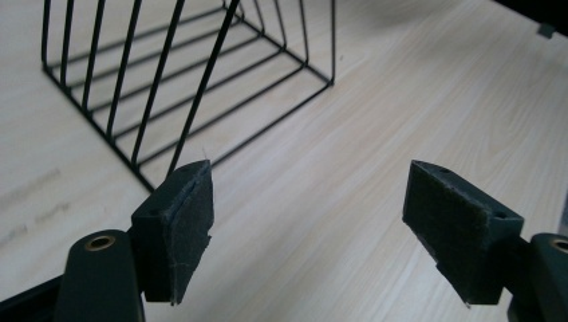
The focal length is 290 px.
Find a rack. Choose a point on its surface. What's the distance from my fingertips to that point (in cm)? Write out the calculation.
Where the fingertips would meet: at (308, 180), depth: about 11.4 cm
Rack: at (251, 66), depth: about 28.2 cm
Ahead = object depth - fingertip depth = 28.2 - 11.4 = 16.8 cm
Right of the fingertips: about -4.2 cm
Down from the fingertips: about -9.9 cm
Distance = sqrt(ahead^2 + right^2 + down^2) = sqrt(16.8^2 + (-4.2)^2 + (-9.9)^2) = 19.9 cm
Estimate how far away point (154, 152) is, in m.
0.212
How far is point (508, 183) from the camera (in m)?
0.257
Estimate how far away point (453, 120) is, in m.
0.292
